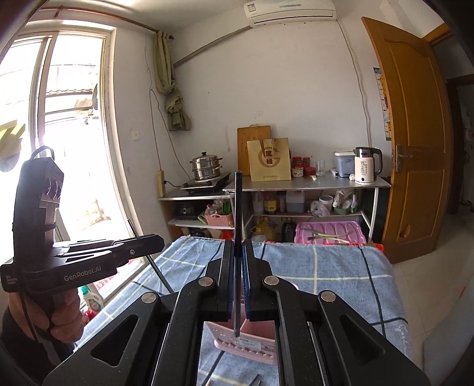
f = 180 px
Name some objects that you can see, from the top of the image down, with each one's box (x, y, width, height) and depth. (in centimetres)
1. green curtain: [155, 31, 36, 100], 136.1 cm
2. wooden cutting board: [237, 126, 34, 50], 156.7 cm
3. brown paper bag: [247, 138, 44, 44], 132.9 cm
4. electric kettle: [353, 147, 29, 38], 94.4 cm
5. pink plastic basket: [205, 213, 29, 14], 142.7 cm
6. pink plastic crate: [294, 221, 72, 24], 117.5 cm
7. pink plastic basket: [206, 304, 71, 61], 21.4 cm

